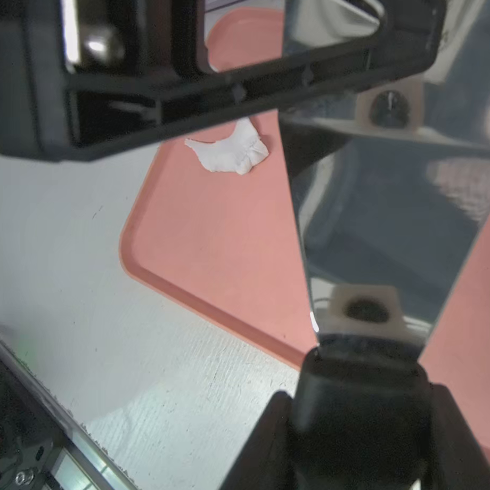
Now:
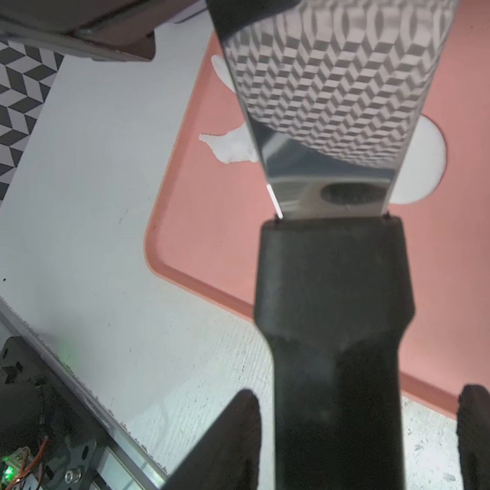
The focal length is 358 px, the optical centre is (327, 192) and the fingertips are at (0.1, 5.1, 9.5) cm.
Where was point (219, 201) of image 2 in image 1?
[202, 209]
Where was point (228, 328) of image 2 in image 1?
[202, 335]
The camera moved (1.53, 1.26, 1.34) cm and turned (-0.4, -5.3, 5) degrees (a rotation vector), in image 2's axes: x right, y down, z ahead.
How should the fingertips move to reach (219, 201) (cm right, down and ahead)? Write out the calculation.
In image 1: (202, 209)
Lens distortion: small
Corrected for the turn = (202, 209) rotated by (0.4, 5.3, -5) degrees = (240, 215)
Shift in x = 240 - 219 = 21 px
Pixels from centre = 240 - 327 = -87 px
Depth = (focal length * move right - pixels from centre * move ahead) / shift = (358 * 1.53 - (-87) * 1.34) / 21 = (547.74 - (-116.58)) / 21 = 664.32 / 21 = 31.6 cm
Right of the camera = (x - centre x) * depth / focal length = (219 - 327) * 31.6 / 358 = -9.5 cm
Down from the camera = (y - centre y) * depth / focal length = (201 - 192) * 31.6 / 358 = 0.8 cm
From the fingertips = (right, down, depth) - fingertips = (-9.5, 0.8, 31.6) - (0.1, 5.1, 9.5) = (-9.6, -4.3, 22.1) cm
Would closing now pinch that exact spot? no
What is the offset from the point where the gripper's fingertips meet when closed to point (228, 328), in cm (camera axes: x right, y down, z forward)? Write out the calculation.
In image 1: (202, 335)
Lens distortion: small
Corrected for the turn = (202, 335) rotated by (0.4, 5.3, -5) degrees = (251, 337)
Shift in x = 251 - 228 = 23 px
Pixels from centre = 251 - 327 = -76 px
Depth = (focal length * move right - pixels from centre * move ahead) / shift = (358 * 1.53 - (-76) * 1.34) / 23 = (547.74 - (-101.84)) / 23 = 649.58 / 23 = 28.2 cm
Right of the camera ~ -7.9 cm
Down from the camera ~ 10.1 cm
From the fingertips = (right, down, depth) - fingertips = (-7.9, 10.1, 28.2) - (0.1, 5.1, 9.5) = (-8.0, 5.0, 18.7) cm
Would closing now pinch that exact spot? no
